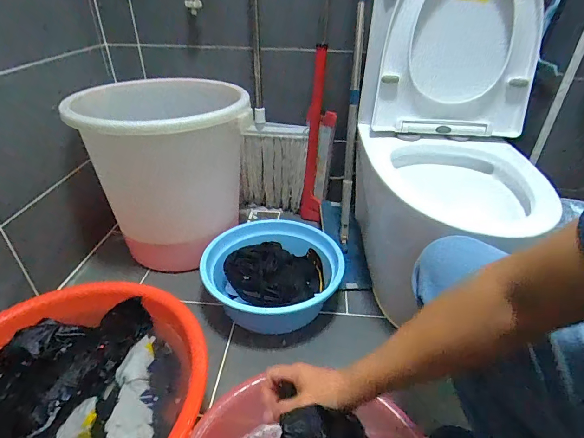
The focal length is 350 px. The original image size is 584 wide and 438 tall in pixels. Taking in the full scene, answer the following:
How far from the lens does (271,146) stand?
1.321m

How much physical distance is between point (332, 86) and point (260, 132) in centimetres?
32.5

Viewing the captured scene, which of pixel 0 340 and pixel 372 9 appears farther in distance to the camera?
pixel 372 9

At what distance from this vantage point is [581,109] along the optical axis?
91.7 centimetres

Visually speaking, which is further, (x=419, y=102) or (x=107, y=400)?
(x=419, y=102)

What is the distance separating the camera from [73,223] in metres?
1.073

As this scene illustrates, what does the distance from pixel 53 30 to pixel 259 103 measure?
0.700 m

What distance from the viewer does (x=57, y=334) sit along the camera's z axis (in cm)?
74.8

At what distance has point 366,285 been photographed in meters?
1.045

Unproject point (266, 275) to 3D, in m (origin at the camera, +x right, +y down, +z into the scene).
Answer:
(-0.069, 0.153, 0.946)

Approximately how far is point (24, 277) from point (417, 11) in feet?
4.015

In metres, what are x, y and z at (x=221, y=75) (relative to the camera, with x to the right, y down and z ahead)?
(-0.259, -0.524, 1.287)

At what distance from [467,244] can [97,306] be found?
2.543ft

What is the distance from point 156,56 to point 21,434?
3.814ft

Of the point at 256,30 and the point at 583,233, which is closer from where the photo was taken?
the point at 583,233

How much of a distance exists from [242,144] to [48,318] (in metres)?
0.833

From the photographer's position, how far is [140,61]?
4.257ft

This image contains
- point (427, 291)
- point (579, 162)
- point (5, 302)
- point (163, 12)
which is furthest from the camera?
point (163, 12)

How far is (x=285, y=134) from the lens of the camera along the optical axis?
1275 mm

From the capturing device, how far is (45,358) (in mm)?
702

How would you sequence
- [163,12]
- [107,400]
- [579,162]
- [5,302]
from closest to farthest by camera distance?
1. [107,400]
2. [5,302]
3. [579,162]
4. [163,12]

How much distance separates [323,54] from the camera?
1.082m

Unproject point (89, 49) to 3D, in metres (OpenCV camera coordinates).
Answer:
(-0.702, -0.588, 1.222)
